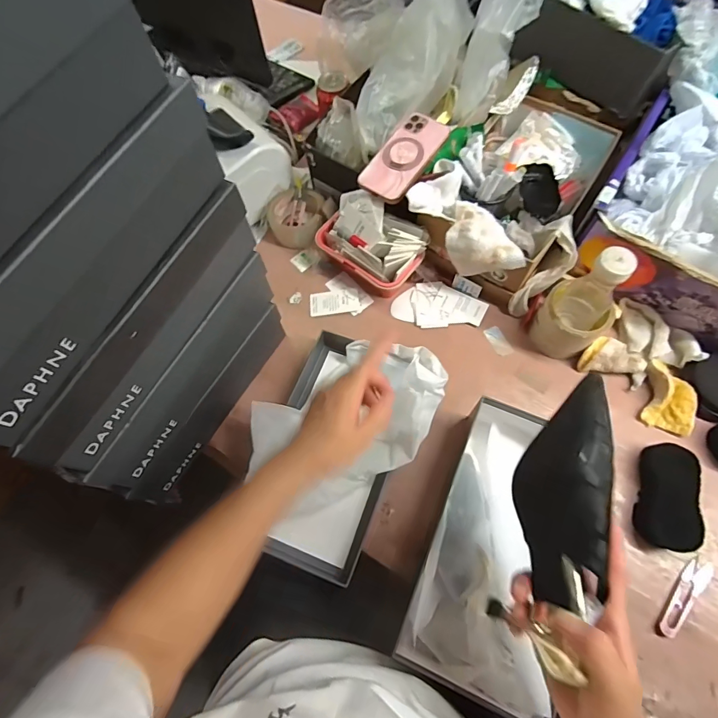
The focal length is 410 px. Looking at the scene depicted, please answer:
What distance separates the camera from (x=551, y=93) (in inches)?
26.57

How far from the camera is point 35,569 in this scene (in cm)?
111.7

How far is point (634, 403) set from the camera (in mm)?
578

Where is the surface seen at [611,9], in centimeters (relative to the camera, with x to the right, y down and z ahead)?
(34.5, -47.8, 56.3)

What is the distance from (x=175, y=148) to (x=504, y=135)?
0.59 m

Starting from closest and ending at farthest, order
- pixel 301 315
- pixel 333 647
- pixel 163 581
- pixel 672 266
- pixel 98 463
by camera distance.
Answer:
pixel 163 581 < pixel 98 463 < pixel 333 647 < pixel 672 266 < pixel 301 315

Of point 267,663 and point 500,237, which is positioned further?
point 500,237

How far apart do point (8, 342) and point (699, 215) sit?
712 millimetres

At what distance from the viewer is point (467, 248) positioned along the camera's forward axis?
56.9 centimetres

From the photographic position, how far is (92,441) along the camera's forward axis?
0.38 meters

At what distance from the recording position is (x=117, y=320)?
349 mm

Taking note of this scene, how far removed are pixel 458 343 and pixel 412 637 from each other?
0.38 m

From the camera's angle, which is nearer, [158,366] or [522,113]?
[158,366]

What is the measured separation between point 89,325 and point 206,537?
0.20 m

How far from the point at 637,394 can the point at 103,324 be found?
65.2cm

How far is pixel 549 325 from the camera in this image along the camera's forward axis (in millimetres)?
566

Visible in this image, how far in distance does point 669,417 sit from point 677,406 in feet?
0.06

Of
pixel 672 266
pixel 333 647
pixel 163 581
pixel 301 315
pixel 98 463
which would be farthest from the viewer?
pixel 301 315

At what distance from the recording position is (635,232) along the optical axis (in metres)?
0.53

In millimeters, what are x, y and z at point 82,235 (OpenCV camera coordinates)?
(-194, -87, 290)

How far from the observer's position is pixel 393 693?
15.27 inches

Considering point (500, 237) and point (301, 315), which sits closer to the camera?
point (500, 237)

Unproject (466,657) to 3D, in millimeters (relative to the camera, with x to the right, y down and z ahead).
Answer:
(112, 311, 429)
